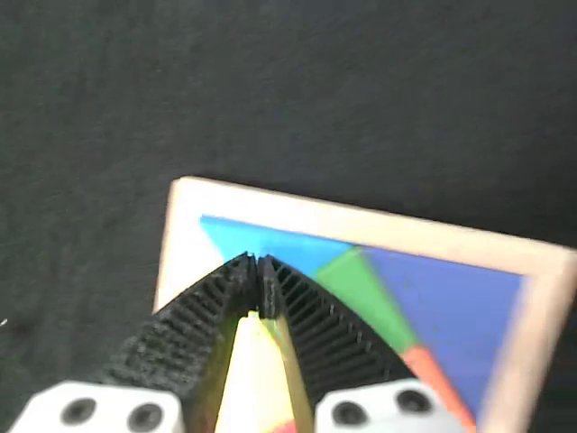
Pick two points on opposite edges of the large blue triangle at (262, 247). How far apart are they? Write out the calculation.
Actual size ≈ 4.3 cm
Edge pixels: (209, 237), (331, 260)
Size in the image = √((331 − 209)² + (260 − 237)²) = 124 px
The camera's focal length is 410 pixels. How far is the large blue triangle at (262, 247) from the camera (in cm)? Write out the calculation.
Depth = focal length × actual size ÷ size in the image = 410 × 4.3 ÷ 124 = 14.2 cm
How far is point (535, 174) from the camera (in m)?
0.130
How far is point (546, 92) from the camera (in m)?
0.127
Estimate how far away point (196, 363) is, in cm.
8.6
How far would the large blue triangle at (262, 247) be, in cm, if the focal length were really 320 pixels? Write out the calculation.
Depth = focal length × actual size ÷ size in the image = 320 × 4.3 ÷ 124 = 11.1 cm
